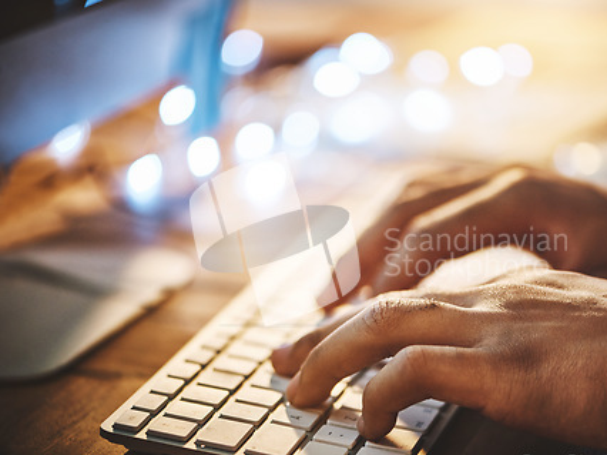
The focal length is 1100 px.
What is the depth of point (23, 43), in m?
0.356
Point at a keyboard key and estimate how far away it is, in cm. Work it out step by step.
Position in the image: (274, 442)
Edge pixels: (245, 448), (305, 434)
Apparent span = sqrt((305 - 245)^2 + (448 - 434)^2) = 62 px
Actual span ≈ 1.7 cm
Distance from the camera = focal length * actual span / apparent span = 1100 * 1.7 / 62 = 30.2 cm
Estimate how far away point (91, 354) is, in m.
0.370
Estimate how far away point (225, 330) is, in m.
0.366
